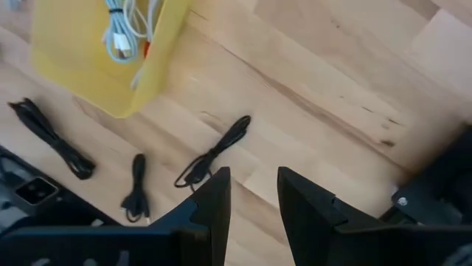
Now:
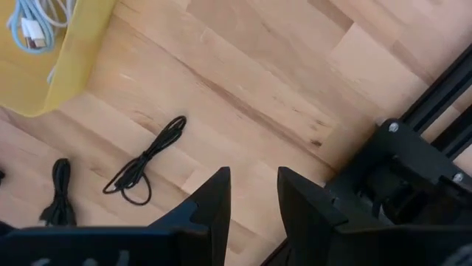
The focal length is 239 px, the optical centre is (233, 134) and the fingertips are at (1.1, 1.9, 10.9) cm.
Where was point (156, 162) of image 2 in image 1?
[221, 159]
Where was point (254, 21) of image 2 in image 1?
[323, 19]
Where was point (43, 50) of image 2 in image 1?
[129, 59]
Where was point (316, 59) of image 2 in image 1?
[392, 53]
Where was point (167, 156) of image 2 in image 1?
[231, 154]
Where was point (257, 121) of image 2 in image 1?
[322, 120]
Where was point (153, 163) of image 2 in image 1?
[218, 160]
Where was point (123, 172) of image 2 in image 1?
[191, 168]
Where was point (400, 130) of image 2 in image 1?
out of view
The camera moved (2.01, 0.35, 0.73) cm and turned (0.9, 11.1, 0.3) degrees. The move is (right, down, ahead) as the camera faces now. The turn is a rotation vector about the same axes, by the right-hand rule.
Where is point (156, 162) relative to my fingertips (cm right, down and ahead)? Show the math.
Same point in image 1: (221, 159)
Lens distortion: small
Corrected for the turn = (221, 159) rotated by (-0.9, -11.1, -0.3) degrees = (174, 164)
Disparity in x = 174 - 156 = 18 px
Pixels from centre = 174 - 233 = -59 px
Depth = (focal length * move right - pixels from centre * move ahead) / disparity = (239 * 2.01 - (-59) * 0.73) / 18 = (480.39 - (-43.07)) / 18 = 523.46 / 18 = 29.1 cm
Right of the camera = (x - centre x) * depth / focal length = (156 - 233) * 29.1 / 239 = -9.4 cm
Down from the camera = (y - centre y) * depth / focal length = (162 - 134) * 29.1 / 239 = 3.4 cm
From the fingertips = (right, down, depth) - fingertips = (-9.4, 3.4, 29.1) - (1.1, 1.9, 10.9) = (-10.5, 1.5, 18.2) cm
Is that point where the fingertips would close? no
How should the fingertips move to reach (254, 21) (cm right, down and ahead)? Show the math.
Same point in image 1: (323, 19)
Lens distortion: small
Corrected for the turn = (323, 19) rotated by (-0.9, -11.1, -0.3) degrees = (272, 29)
Disparity in x = 272 - 254 = 18 px
Pixels from centre = 272 - 233 = 39 px
Depth = (focal length * move right - pixels from centre * move ahead) / disparity = (239 * 2.01 - 39 * 0.73) / 18 = (480.39 - 28.47) / 18 = 451.92 / 18 = 25.1 cm
Right of the camera = (x - centre x) * depth / focal length = (254 - 233) * 25.1 / 239 = 2.2 cm
Down from the camera = (y - centre y) * depth / focal length = (21 - 134) * 25.1 / 239 = -11.9 cm
From the fingertips = (right, down, depth) - fingertips = (2.2, -11.9, 25.1) - (1.1, 1.9, 10.9) = (1.1, -13.8, 14.2) cm
Is that point where the fingertips would close? no
